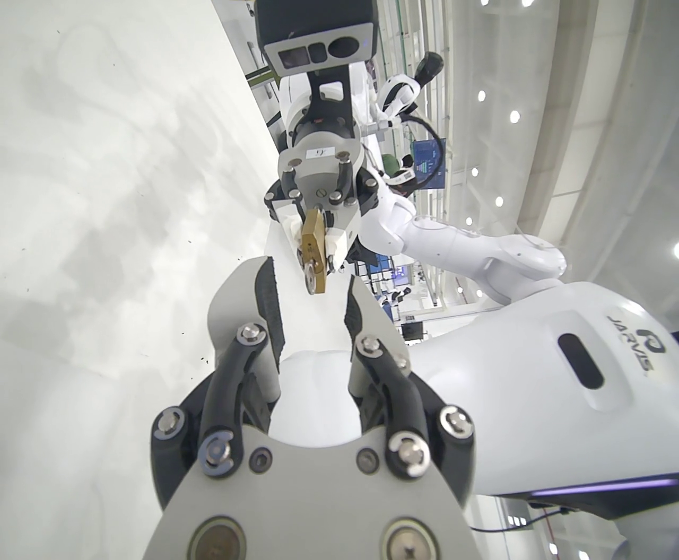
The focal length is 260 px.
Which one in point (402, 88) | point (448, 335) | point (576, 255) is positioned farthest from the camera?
point (576, 255)

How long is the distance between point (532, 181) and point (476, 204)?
127.2 centimetres

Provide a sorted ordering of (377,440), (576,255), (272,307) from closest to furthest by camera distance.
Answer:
(377,440), (272,307), (576,255)

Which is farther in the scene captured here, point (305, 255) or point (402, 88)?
point (402, 88)

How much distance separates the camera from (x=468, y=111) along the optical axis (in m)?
4.46

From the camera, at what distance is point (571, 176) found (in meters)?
3.41

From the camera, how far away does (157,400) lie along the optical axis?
0.20 metres

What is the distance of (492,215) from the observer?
5009mm

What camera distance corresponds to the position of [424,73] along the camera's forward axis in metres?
2.07

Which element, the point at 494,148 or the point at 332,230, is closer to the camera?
the point at 332,230

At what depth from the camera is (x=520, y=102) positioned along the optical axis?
3.57m

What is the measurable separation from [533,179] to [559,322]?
534.8 cm

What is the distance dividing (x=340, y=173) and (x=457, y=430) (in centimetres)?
16.6

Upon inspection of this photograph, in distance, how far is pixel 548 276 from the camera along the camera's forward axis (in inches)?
17.00

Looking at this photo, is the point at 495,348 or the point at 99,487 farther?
the point at 495,348

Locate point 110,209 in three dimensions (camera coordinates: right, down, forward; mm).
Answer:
(-169, -59, 195)

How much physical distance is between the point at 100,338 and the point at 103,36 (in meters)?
0.27

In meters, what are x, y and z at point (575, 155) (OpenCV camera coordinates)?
(3.450, -1.738, 3.169)

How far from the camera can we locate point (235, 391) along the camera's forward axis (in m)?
0.07

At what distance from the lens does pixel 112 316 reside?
7.17 inches

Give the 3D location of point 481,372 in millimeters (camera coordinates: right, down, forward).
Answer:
(210, 117, 325)

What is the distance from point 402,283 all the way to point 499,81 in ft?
12.73

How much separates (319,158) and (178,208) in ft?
0.55
